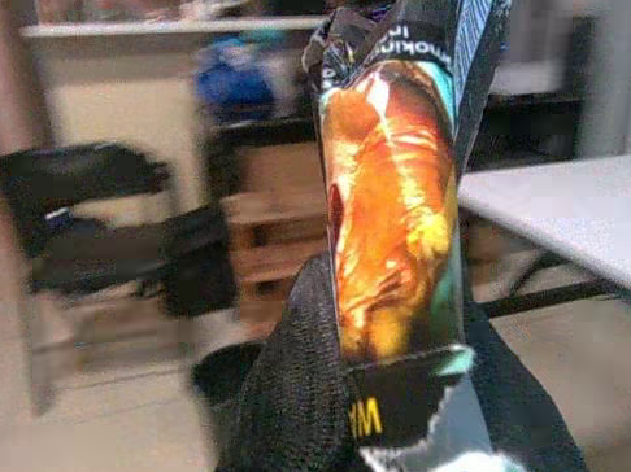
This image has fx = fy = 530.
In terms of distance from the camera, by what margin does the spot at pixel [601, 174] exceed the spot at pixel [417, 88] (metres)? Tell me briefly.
Roughly 0.828 m farther from the camera.

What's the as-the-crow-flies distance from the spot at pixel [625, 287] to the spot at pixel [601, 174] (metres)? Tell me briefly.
Somewhere around 0.439 m.

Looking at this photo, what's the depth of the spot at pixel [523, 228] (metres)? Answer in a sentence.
I'd say 0.679 m.

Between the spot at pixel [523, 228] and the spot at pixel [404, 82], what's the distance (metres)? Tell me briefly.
approx 0.666 m

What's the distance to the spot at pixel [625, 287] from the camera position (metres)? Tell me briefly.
Looks like 0.525 m.

